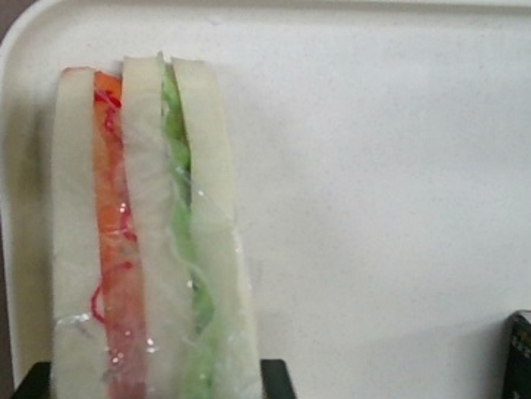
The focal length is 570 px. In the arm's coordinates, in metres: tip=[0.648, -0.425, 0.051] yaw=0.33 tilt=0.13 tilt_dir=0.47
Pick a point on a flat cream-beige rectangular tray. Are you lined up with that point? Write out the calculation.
Flat cream-beige rectangular tray: at (408, 131)
Going straight down, the gripper lands at: (195, 378)
Offset right in the picture ≈ 0.080 m
Offset up in the picture ≈ 0.069 m
Picture right, in the arm's axes = (cos(yaw), sin(yaw)) = (cos(0.33), sin(0.33)) = (0.946, 0.324)
Picture up, in the arm's axes = (-sin(yaw), cos(yaw)) = (-0.324, 0.946)
Move = offset right × picture right + offset up × picture up = 0.080 × (0.946, 0.324) + 0.069 × (-0.324, 0.946) = (0.053, 0.091) m
New position = tip + move = (0.648, -0.425) + (0.053, 0.091) = (0.701, -0.334) m
Length of the move = √(0.053² + 0.091²) = 0.105 m
Lined up (within 0.02 m)? 0.105 ≥ 0.02, so no
